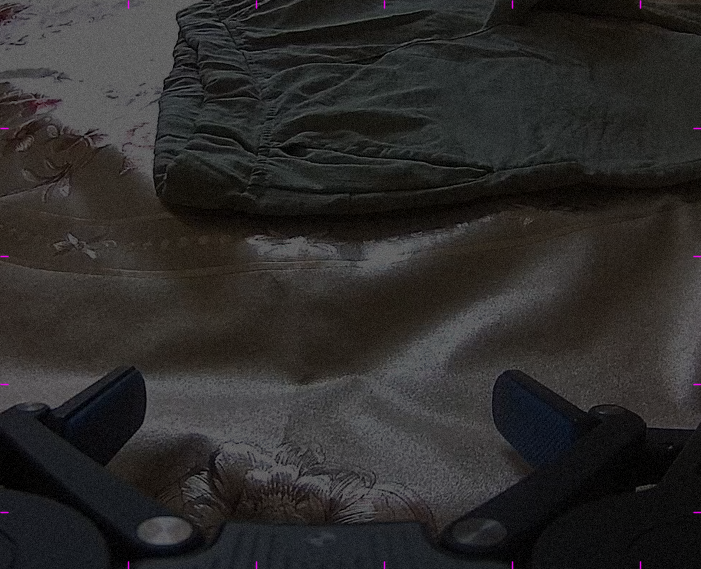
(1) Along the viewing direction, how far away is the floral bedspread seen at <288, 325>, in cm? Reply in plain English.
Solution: That's 20.8 centimeters.
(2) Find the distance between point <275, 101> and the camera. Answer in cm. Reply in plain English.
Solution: 31.8 centimeters or so.
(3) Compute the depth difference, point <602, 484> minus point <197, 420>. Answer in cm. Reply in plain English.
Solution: -10.1 centimeters, approximately.
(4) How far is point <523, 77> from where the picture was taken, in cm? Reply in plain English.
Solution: I'd say 33.7 centimeters.
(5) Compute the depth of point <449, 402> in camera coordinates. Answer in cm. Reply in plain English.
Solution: Close to 17.9 centimeters.
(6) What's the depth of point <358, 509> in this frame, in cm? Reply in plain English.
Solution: About 12.8 centimeters.
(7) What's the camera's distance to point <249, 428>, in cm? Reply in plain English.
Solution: Its depth is about 17.6 centimeters.
